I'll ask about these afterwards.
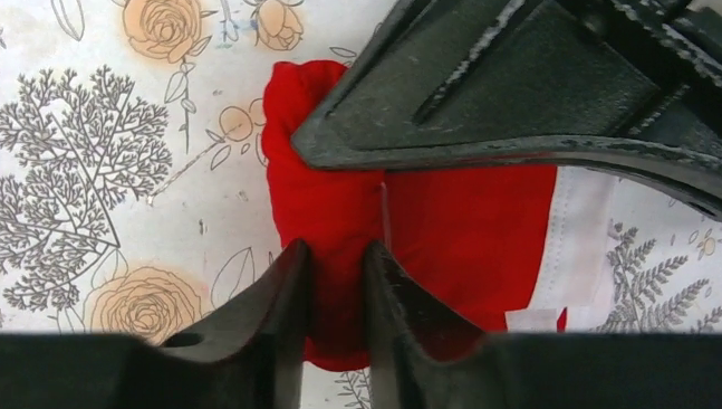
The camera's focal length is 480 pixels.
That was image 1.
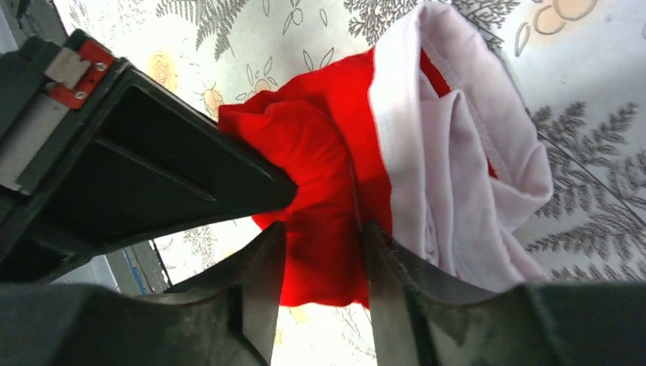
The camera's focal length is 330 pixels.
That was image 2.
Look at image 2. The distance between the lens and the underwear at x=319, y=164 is 13cm.
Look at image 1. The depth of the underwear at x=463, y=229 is 17cm.
